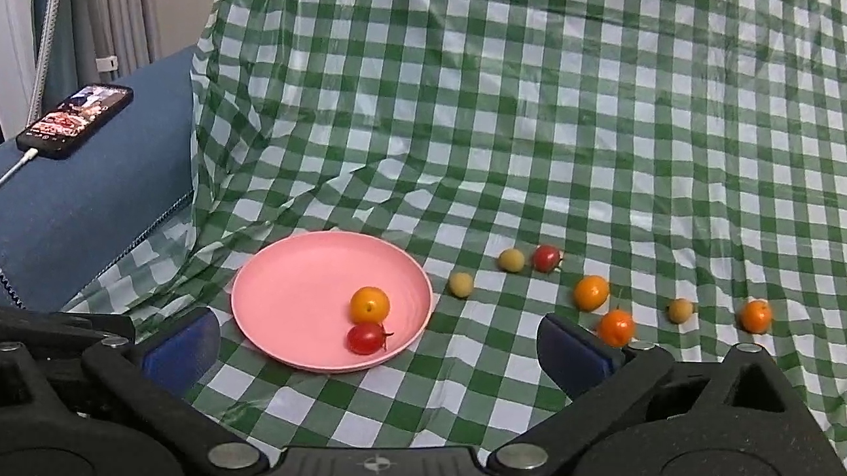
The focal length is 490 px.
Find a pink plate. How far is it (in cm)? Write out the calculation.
Location: (292, 291)
Endpoints: (231, 310), (432, 292)
Span in the image = sqrt((432 - 231)^2 + (310 - 292)^2) = 202 px
Physical span: about 19.8 cm
Depth = focal length * physical span / span in the image = 490 * 19.8 / 202 = 48.0 cm
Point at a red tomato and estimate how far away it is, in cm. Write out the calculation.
Location: (366, 339)
Endpoints: (346, 339), (386, 339)
Span in the image = 386 - 346 = 40 px
Physical span: about 3.6 cm
Depth = focal length * physical span / span in the image = 490 * 3.6 / 40 = 44.1 cm
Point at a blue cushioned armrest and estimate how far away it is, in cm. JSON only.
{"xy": [57, 212], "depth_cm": 39.4}
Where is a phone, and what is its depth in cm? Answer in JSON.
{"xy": [74, 119], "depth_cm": 46.4}
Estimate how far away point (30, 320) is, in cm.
11.7
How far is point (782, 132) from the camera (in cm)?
56.0
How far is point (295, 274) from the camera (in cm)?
51.8
